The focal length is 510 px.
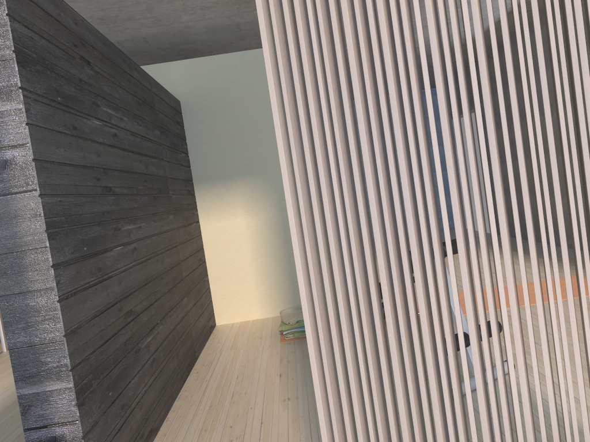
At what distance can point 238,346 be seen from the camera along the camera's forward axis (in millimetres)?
4050

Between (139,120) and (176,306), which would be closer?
(139,120)

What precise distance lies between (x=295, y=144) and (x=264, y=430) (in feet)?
5.75

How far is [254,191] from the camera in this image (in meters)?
4.82

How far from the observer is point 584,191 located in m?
1.34

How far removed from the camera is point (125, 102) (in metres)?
2.99

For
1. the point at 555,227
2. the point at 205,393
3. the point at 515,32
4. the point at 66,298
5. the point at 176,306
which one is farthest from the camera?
the point at 555,227

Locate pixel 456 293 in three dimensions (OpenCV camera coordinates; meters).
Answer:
(0.41, 0.19, 1.31)

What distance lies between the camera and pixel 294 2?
1.27 metres

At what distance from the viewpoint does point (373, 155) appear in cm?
132

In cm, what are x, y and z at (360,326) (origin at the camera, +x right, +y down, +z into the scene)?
(17, 28, 133)

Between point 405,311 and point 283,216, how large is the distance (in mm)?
3530

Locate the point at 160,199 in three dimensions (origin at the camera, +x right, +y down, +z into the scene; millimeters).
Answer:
(-914, -143, 3471)

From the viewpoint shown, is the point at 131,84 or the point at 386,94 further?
the point at 131,84

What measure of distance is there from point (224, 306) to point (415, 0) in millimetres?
3970

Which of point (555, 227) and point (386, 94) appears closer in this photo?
point (386, 94)

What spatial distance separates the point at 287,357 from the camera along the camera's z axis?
3598 millimetres

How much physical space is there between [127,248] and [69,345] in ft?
2.79

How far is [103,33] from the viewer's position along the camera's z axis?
447cm

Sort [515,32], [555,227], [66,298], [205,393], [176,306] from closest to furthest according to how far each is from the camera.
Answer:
[515,32], [66,298], [205,393], [176,306], [555,227]

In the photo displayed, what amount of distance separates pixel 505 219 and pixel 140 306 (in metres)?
2.01

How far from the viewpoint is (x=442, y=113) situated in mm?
1288

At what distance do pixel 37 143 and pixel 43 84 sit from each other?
10.6 inches
